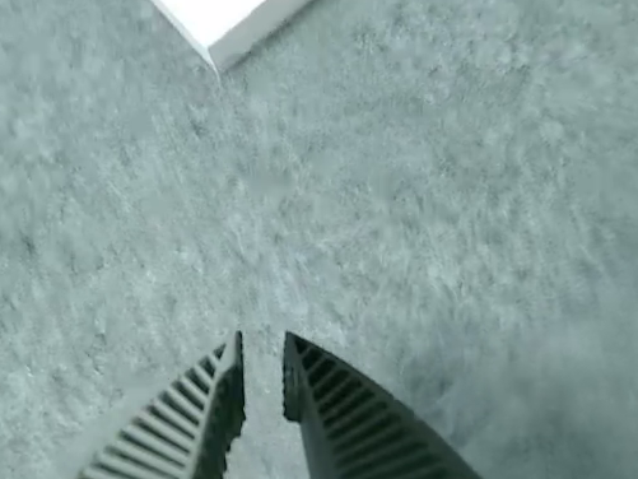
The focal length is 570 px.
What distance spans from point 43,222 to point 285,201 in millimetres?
99

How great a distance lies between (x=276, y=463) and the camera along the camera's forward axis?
20.1 centimetres

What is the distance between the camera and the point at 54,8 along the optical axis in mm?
251

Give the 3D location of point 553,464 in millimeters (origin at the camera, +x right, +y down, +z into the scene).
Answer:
(78, 75, 195)

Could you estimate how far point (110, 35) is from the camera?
0.246 metres

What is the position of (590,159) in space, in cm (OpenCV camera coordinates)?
(9.9, -2.9, 21.7)

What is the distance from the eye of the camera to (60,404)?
0.212 m

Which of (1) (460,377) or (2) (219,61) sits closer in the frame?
(1) (460,377)

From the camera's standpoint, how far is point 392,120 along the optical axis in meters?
0.227

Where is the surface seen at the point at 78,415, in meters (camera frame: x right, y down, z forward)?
(-0.090, 0.066, 0.210)

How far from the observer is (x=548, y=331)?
20.5cm

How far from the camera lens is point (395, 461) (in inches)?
3.58

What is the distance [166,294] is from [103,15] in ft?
0.414

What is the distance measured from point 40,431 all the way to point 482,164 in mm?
193

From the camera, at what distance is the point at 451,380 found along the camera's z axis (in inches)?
8.00

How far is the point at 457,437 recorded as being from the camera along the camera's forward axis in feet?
0.652

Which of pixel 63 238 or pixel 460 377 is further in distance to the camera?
pixel 63 238

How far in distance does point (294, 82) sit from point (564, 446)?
0.166 m

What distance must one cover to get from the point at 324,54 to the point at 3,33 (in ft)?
0.467

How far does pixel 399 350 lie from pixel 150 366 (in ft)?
0.304

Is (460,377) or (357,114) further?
(357,114)
